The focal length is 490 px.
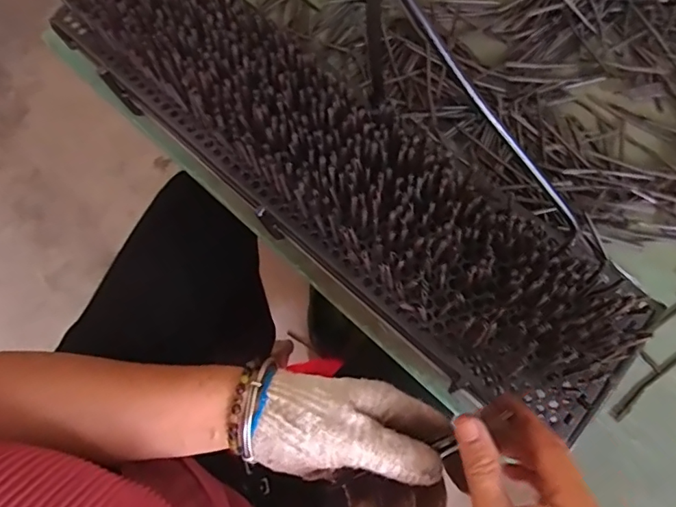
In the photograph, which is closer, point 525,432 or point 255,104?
point 525,432

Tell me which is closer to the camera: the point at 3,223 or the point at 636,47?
the point at 636,47

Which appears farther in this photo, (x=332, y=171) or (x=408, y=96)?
(x=408, y=96)

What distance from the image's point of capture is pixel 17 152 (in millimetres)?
1313

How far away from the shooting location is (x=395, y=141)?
1.269ft

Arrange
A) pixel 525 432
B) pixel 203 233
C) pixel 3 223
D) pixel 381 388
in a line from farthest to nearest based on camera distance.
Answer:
pixel 3 223
pixel 203 233
pixel 381 388
pixel 525 432

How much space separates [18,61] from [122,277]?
1.12 meters

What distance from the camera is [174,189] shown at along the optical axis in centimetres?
63.0

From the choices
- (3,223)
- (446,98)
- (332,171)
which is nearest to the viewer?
(332,171)

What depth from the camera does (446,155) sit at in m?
0.38

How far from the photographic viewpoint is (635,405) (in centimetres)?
41.5

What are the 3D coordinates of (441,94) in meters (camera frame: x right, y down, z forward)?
(0.111, -0.169, 0.503)

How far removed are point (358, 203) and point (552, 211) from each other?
19.8 cm

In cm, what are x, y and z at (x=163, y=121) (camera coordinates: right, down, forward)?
(-16.0, -12.3, 46.4)

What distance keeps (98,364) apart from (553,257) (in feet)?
1.06

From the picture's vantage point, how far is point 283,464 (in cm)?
32.3

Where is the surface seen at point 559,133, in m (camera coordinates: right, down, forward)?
(0.227, -0.123, 0.478)

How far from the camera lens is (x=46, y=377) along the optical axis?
332 mm

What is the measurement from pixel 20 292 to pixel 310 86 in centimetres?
109.3

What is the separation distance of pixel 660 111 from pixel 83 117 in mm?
1262

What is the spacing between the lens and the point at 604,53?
0.50m

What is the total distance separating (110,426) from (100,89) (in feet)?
1.39

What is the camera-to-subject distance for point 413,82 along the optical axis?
1.706 ft
